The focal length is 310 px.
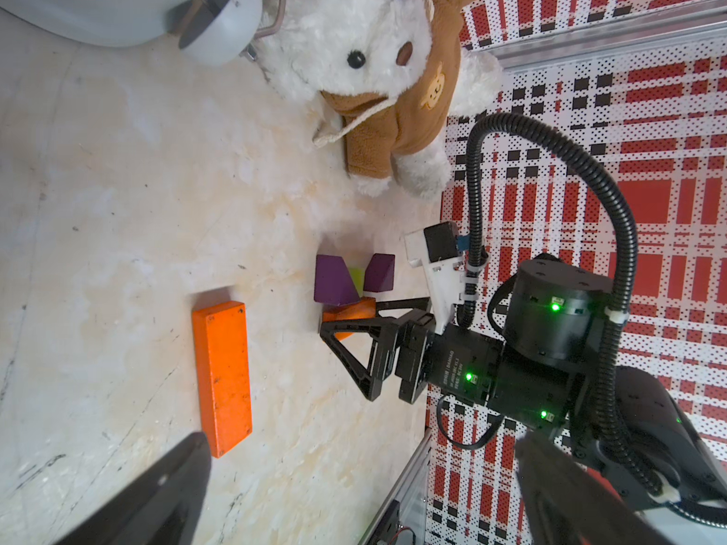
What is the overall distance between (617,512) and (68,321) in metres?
0.20

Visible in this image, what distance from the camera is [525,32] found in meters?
0.55

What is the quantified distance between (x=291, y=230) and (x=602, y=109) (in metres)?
0.60

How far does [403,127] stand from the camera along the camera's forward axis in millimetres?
298

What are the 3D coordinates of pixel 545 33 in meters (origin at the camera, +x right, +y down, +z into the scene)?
(0.317, -0.391, 0.552)

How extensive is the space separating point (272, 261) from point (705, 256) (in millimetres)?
654

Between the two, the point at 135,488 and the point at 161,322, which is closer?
the point at 135,488

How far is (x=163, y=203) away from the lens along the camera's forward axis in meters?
0.17

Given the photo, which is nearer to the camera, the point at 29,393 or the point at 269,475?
the point at 29,393

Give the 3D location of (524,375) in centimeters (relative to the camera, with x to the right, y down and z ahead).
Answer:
(12.6, 7.6, 25.0)

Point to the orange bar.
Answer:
(358, 309)

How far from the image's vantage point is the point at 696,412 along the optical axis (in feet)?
1.67

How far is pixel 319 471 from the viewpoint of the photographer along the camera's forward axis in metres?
0.33

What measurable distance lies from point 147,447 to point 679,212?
2.398 ft

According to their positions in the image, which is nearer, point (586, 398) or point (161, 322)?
point (161, 322)

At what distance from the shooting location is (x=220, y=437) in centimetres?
20.1

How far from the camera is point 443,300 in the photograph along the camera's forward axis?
0.950ft

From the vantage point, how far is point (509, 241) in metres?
0.62
